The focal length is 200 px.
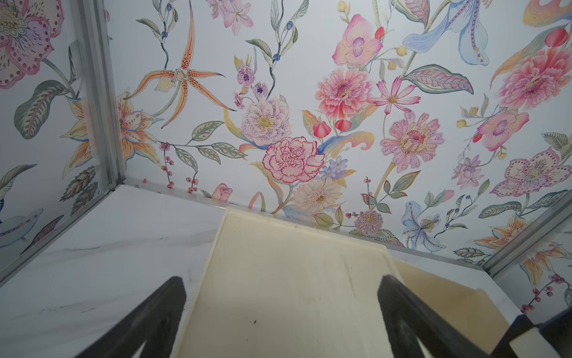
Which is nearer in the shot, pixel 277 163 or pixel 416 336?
pixel 416 336

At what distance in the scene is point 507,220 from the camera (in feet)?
2.001

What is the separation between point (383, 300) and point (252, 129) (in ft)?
1.449

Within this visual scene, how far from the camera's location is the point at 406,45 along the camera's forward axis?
0.406 meters

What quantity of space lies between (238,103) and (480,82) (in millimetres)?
533

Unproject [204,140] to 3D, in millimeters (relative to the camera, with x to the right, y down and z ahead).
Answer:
(-196, -81, 500)

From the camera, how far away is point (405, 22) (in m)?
0.388

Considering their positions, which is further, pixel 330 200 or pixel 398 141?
pixel 330 200

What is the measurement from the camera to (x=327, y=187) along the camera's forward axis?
0.565 meters

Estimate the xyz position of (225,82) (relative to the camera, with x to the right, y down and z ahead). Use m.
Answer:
(-0.127, -0.189, 0.438)

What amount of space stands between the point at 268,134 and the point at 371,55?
0.271 meters

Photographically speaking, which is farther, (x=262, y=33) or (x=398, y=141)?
(x=398, y=141)

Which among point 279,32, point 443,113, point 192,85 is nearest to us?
point 279,32

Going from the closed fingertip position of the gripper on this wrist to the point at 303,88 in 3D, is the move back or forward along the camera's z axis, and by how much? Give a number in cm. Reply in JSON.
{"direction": "forward", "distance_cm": 35.0}

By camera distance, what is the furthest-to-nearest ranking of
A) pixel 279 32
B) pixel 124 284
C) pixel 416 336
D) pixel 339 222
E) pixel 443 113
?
pixel 339 222 → pixel 443 113 → pixel 279 32 → pixel 124 284 → pixel 416 336

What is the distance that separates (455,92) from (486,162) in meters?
0.221

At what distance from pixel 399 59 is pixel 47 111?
0.674 m

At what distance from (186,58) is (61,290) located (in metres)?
0.427

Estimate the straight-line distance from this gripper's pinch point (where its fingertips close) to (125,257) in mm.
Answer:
406

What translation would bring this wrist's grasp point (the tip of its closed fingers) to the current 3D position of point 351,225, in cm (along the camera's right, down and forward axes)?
(21.2, 9.6, 53.1)

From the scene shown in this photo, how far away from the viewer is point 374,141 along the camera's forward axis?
50.4 centimetres

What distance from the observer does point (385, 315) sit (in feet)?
0.302

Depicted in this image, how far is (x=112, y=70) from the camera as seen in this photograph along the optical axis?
425mm

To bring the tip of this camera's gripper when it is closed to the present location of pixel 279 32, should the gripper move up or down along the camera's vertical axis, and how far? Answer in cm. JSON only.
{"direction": "up", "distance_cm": 31.3}

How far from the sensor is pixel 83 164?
449 millimetres

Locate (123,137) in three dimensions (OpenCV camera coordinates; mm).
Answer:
(-394, -87, 495)

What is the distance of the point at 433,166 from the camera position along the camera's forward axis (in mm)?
536
